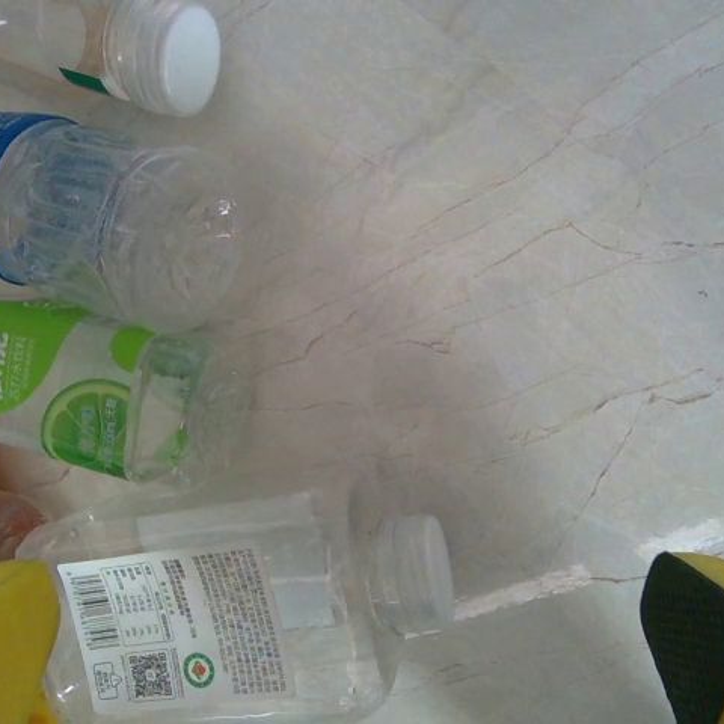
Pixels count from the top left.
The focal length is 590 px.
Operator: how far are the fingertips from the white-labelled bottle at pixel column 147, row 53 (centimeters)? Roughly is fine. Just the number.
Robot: 19
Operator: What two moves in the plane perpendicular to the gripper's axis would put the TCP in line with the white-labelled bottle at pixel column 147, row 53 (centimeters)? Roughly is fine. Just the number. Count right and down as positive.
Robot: -7, -8
